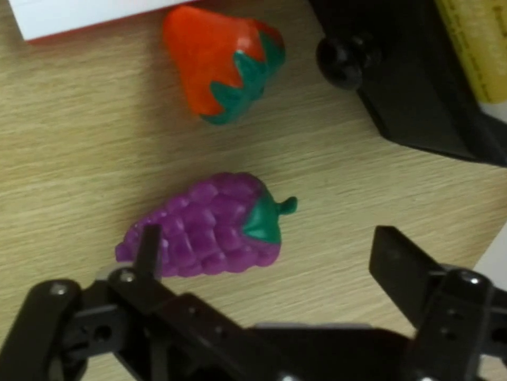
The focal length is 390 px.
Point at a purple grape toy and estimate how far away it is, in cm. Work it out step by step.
Position in the image: (207, 228)
Edge pixels: (202, 180), (209, 274)
Size in the image = √((209 − 202)² + (274 − 180)²) = 94 px
True size ≈ 4.2 cm
Distance from the camera = focal length × true size / size in the image = 390 × 4.2 / 94 = 17.4 cm
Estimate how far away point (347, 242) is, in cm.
22.5
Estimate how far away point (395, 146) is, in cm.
20.9
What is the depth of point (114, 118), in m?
0.177
